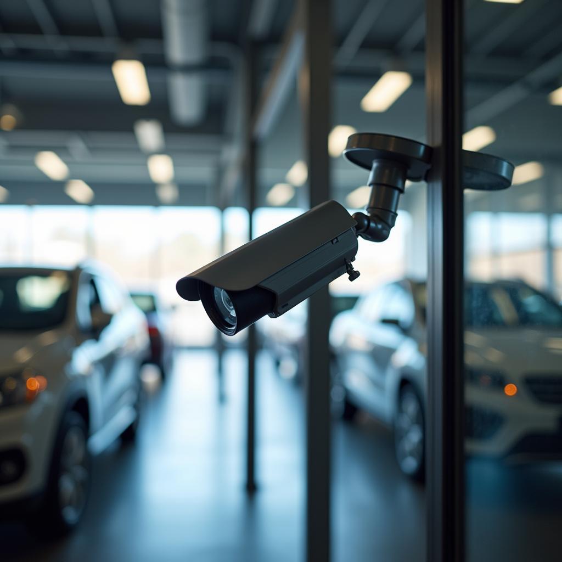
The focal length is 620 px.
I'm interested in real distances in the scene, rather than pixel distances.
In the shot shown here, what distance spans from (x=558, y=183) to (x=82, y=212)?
1636cm

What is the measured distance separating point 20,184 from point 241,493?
13845mm

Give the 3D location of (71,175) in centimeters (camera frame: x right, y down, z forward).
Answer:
(-517, -259, 1532)

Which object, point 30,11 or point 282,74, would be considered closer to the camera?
point 282,74

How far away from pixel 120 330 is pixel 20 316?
3.78ft

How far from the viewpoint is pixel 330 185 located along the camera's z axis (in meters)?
2.59

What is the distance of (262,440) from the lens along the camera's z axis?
594 centimetres

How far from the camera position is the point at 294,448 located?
570 cm

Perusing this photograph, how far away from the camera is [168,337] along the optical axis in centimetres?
1013

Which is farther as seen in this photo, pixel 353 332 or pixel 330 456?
pixel 353 332

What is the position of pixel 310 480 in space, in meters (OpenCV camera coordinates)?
(0.12, 0.84, 2.62)

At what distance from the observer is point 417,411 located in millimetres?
4453

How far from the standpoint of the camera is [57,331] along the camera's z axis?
3.77 metres

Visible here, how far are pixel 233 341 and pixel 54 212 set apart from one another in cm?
575

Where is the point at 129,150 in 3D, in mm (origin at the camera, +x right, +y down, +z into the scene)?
(-3031, -2604, 12422)

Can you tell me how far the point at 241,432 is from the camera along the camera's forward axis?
6.25 m

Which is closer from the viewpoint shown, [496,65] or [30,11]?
[496,65]

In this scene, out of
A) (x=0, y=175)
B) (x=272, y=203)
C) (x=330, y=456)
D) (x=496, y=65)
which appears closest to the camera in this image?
(x=496, y=65)

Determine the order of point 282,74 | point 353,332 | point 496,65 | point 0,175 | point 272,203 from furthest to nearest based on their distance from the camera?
point 0,175 → point 272,203 → point 353,332 → point 282,74 → point 496,65

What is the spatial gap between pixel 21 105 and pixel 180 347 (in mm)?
7531

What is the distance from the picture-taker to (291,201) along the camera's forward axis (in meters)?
11.8

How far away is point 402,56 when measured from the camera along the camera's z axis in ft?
21.7

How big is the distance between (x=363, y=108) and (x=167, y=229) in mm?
9790
